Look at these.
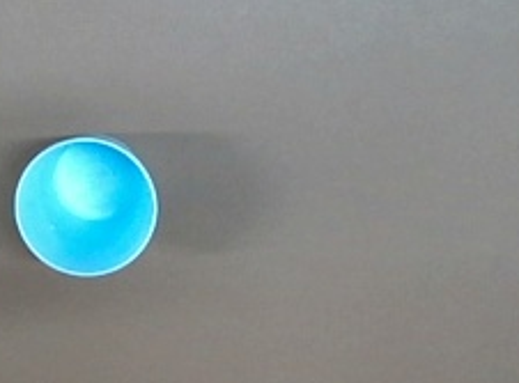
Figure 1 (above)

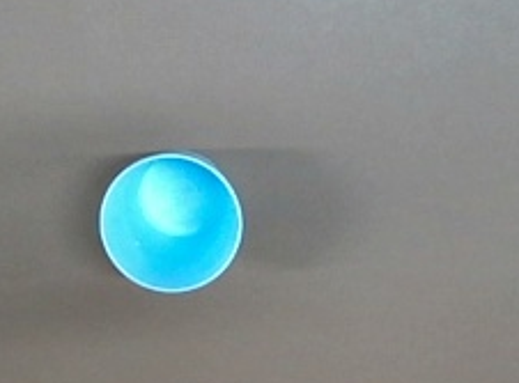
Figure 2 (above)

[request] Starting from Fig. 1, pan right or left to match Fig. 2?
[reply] left
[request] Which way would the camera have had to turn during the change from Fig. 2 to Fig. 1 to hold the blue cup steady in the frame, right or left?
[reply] left
